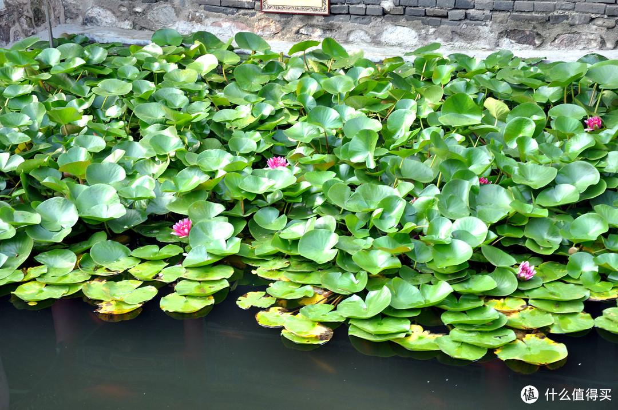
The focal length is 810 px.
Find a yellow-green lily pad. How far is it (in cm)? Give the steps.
Location: (533, 350)
Edge pixels: (495, 350), (566, 350)
Apparent size = 566 - 495 = 71 px
Real size ~ 25.5 cm
Distance = focal length * real size / apparent size = 810 * 25.5 / 71 = 290.9 cm
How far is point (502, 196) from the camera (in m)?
3.423
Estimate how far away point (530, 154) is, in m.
3.625
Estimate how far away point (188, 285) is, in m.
3.248
